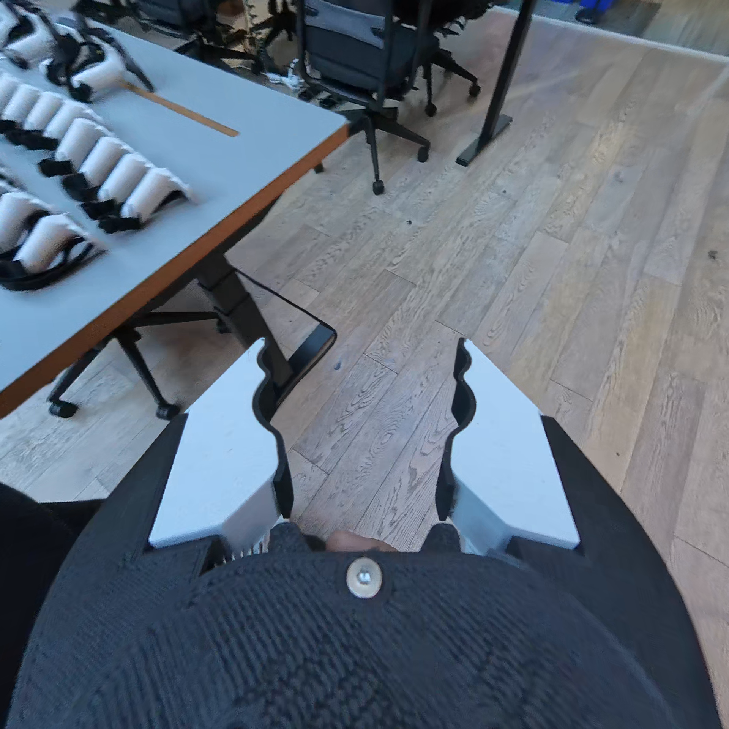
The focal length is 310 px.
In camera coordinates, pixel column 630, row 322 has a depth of 1.3 m.
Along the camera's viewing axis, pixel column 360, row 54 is 1.3 m out.
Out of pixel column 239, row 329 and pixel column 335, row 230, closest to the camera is pixel column 239, row 329.
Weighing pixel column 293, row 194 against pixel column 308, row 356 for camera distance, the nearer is pixel column 308, row 356.
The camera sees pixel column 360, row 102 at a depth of 1.4 m.
